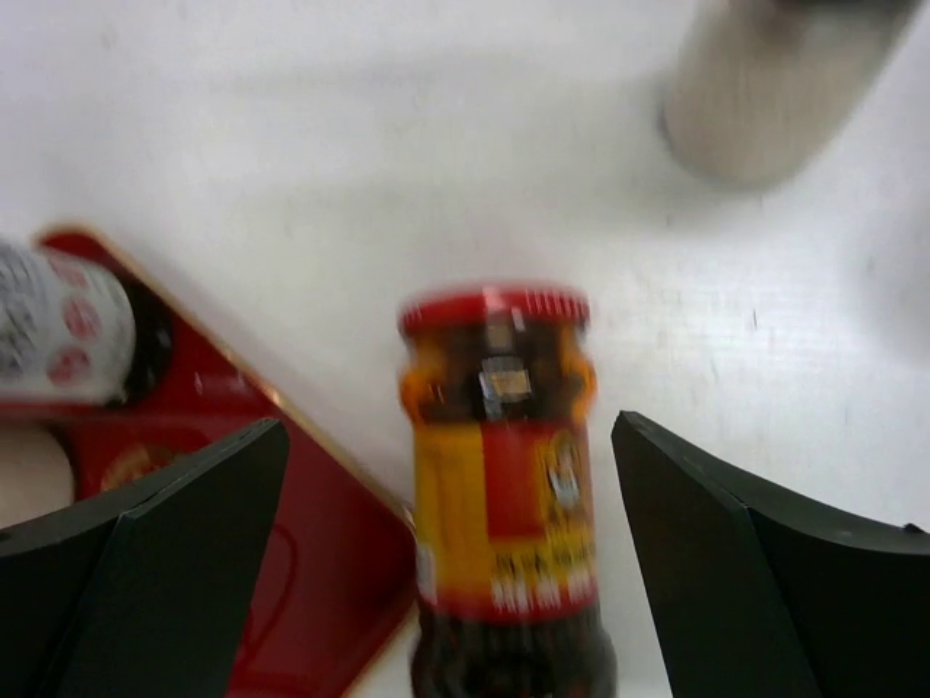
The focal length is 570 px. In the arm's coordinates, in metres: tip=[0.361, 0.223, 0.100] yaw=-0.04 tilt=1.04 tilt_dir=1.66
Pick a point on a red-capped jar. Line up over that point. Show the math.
Red-capped jar: at (499, 378)
Spot straight below the gripper: (465, 430)
Gap right in the picture ≈ 0.010 m
Gap up in the picture ≈ 0.014 m
Picture right, in the arm's axes = (cos(yaw), sin(yaw)) = (cos(-0.04), sin(-0.04)) = (0.999, -0.040)
Picture up, in the arm's axes = (-sin(yaw), cos(yaw)) = (0.040, 0.999)
Move = gap right × picture right + gap up × picture up = 0.010 × (0.999, -0.040) + 0.014 × (0.040, 0.999) = (0.011, 0.014) m
New position = tip + move = (0.361, 0.223) + (0.011, 0.014) = (0.372, 0.237) m
Distance to move = √(0.011² + 0.014²) = 0.018 m
Already lined up (within 0.02 m)? 0.018 < 0.02, so yes
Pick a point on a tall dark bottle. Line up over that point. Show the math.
Tall dark bottle: at (85, 333)
Spot straight below the gripper: (465, 430)
Gap right in the picture ≈ -0.147 m
Gap up in the picture ≈ 0.038 m
Picture right, in the arm's axes = (cos(yaw), sin(yaw)) = (cos(-0.04), sin(-0.04)) = (0.999, -0.040)
Picture up, in the arm's axes = (-sin(yaw), cos(yaw)) = (0.040, 0.999)
Move = gap right × picture right + gap up × picture up = -0.147 × (0.999, -0.040) + 0.038 × (0.040, 0.999) = (-0.145, 0.044) m
New position = tip + move = (0.361, 0.223) + (-0.145, 0.044) = (0.216, 0.267) m
Distance to move = √((-0.145)² + 0.044²) = 0.152 m
Already lined up (within 0.02 m)? 0.152 ≥ 0.02, so no
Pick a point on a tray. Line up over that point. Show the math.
Tray: at (337, 588)
Spot straight below the gripper: (465, 430)
Gap right in the picture ≈ -0.068 m
Gap up in the picture ≈ -0.062 m
Picture right, in the arm's axes = (cos(yaw), sin(yaw)) = (cos(-0.04), sin(-0.04)) = (0.999, -0.040)
Picture up, in the arm's axes = (-sin(yaw), cos(yaw)) = (0.040, 0.999)
Move = gap right × picture right + gap up × picture up = -0.068 × (0.999, -0.040) + (-0.062) × (0.040, 0.999) = (-0.070, -0.059) m
New position = tip + move = (0.361, 0.223) + (-0.070, -0.059) = (0.291, 0.164) m
Distance to move = √((-0.070)² + (-0.059)²) = 0.092 m
Already lined up (within 0.02 m)? 0.092 ≥ 0.02, so no
